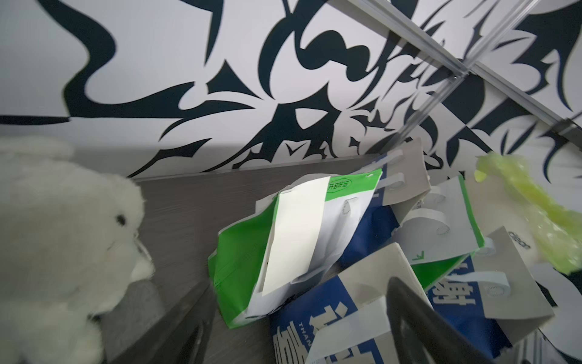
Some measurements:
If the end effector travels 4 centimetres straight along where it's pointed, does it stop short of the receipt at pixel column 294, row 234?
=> yep
